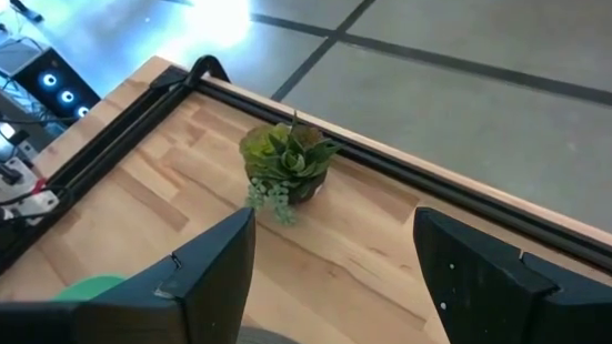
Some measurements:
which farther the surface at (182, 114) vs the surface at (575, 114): The surface at (575, 114)
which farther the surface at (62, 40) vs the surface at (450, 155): The surface at (62, 40)
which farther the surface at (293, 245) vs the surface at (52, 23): The surface at (52, 23)
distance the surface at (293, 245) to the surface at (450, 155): 1.2m
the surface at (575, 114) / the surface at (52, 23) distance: 3.9m
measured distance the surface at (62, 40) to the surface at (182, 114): 3.1m
